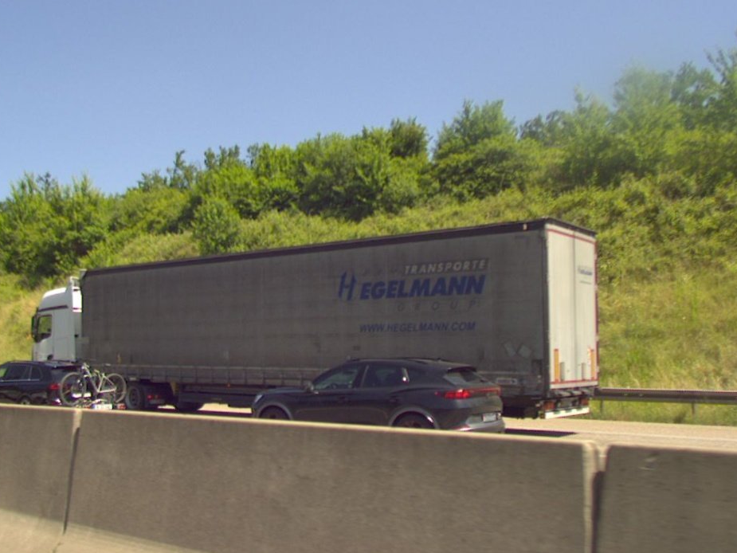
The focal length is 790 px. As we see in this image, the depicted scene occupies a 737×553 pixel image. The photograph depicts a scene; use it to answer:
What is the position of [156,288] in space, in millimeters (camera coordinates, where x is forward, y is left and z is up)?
(20133, 5518, -274)

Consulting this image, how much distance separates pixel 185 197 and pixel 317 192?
14.2 m

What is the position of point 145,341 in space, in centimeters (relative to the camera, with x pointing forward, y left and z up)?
(2033, 590, -165)

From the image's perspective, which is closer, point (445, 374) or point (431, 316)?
point (445, 374)

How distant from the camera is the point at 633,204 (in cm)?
3316

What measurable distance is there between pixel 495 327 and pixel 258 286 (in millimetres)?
5870

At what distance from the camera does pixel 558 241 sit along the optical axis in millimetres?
14541

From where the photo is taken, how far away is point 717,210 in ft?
99.8

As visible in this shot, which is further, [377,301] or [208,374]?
[208,374]

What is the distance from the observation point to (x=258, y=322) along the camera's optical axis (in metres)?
18.2

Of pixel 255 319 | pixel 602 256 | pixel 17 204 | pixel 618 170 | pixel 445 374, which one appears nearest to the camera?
pixel 445 374

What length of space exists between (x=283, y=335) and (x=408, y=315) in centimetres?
324

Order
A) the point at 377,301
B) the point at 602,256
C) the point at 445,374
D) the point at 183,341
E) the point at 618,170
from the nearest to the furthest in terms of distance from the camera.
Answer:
the point at 445,374, the point at 602,256, the point at 377,301, the point at 183,341, the point at 618,170

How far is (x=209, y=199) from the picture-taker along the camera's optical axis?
2035 inches

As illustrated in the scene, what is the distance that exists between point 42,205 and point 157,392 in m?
50.8

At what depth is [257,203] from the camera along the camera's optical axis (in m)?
48.4

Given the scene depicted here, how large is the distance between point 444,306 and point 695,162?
22759mm

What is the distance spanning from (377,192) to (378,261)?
92.9 ft

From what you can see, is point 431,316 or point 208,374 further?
point 208,374

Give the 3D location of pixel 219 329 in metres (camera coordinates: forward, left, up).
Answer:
(18.81, 3.59, -1.23)

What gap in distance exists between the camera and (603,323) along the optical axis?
15.3 meters

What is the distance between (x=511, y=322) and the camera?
586 inches

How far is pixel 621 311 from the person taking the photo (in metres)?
16.2
